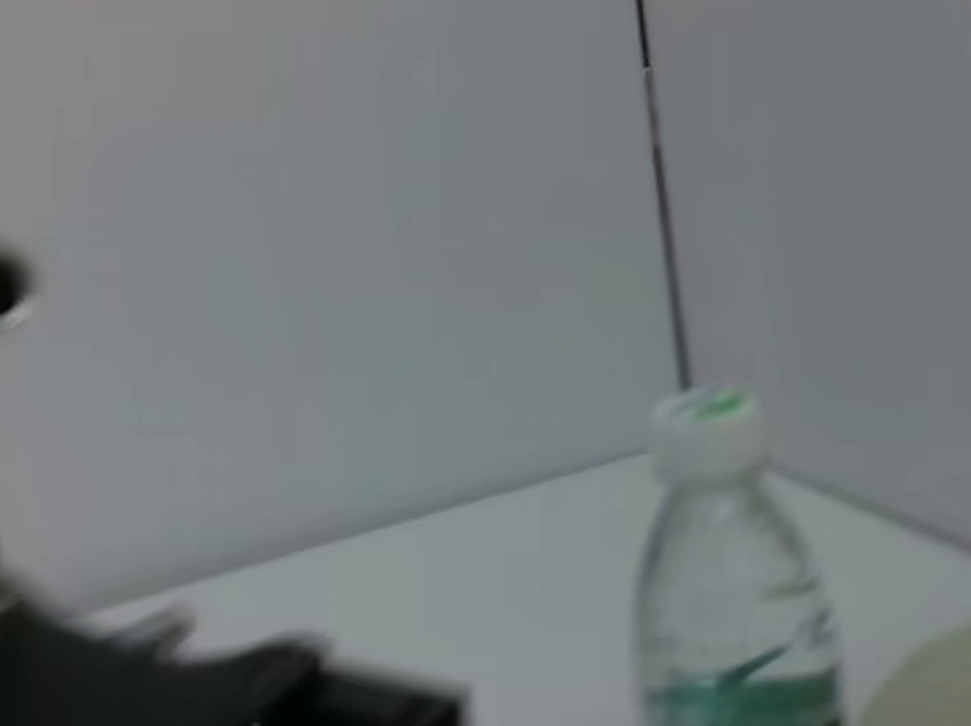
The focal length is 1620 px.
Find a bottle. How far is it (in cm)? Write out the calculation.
Location: (743, 724)
Edges: (644, 696), (840, 678)
Apparent span = sqrt((840 - 644)^2 + (696 - 678)^2) = 197 px
Real span ≈ 5.6 cm
Depth = focal length * real span / apparent span = 1620 * 5.6 / 197 = 46.1 cm
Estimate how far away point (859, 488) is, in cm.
86.4
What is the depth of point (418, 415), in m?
0.917
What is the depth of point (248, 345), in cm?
86.7
